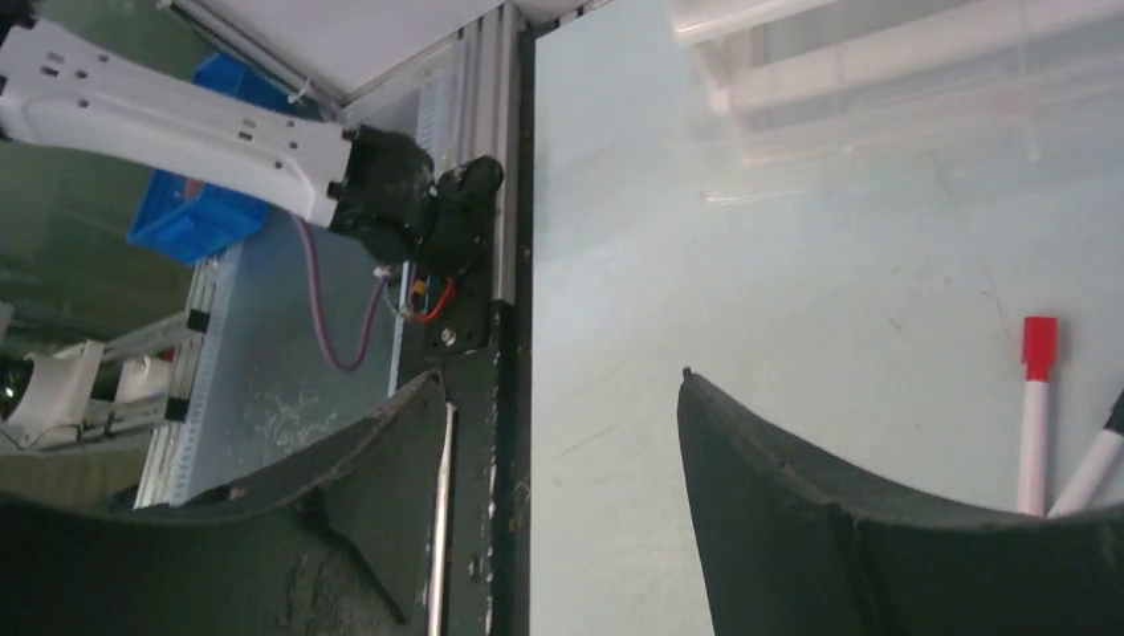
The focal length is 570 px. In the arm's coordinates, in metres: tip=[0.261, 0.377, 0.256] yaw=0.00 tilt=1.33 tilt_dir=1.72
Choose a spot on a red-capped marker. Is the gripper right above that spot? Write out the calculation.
Red-capped marker: at (1039, 327)
Where the gripper would land: (762, 480)
Error right in the image ≈ 0.150 m
Error up in the image ≈ 0.064 m
Image right, in the arm's axes = (cos(yaw), sin(yaw)) = (cos(0.00), sin(0.00)) = (1.000, 0.000)
Image up, in the arm's axes = (-sin(yaw), cos(yaw)) = (0.000, 1.000)
Move = error right × image right + error up × image up = 0.150 × (1.000, 0.000) + 0.064 × (0.000, 1.000) = (0.150, 0.064) m
New position = tip + move = (0.261, 0.377) + (0.150, 0.064) = (0.411, 0.441) m
Distance to move = √(0.150² + 0.064²) = 0.163 m
Lined up (within 0.02 m)? 0.163 ≥ 0.02, so no
